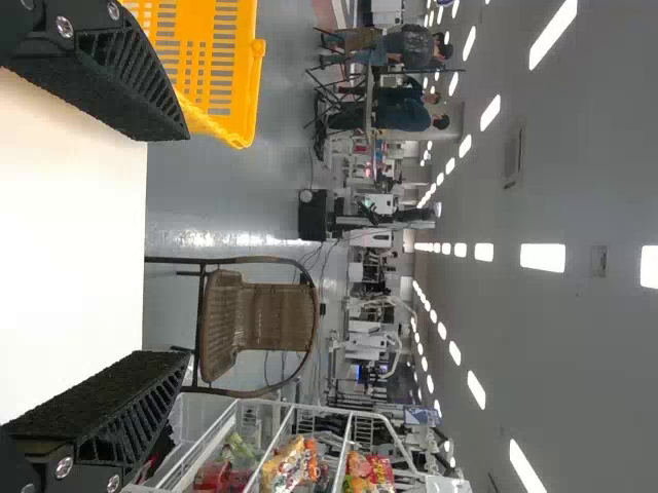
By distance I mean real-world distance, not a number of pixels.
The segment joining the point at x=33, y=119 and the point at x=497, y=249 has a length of 618 cm.
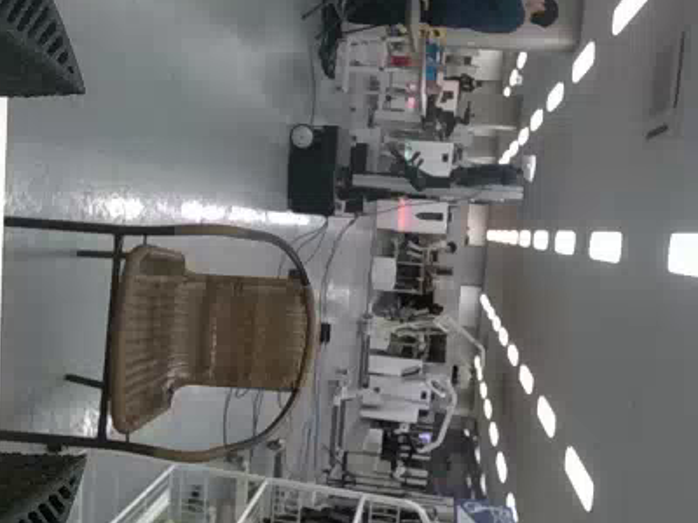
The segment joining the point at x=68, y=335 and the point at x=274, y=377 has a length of 65 cm.
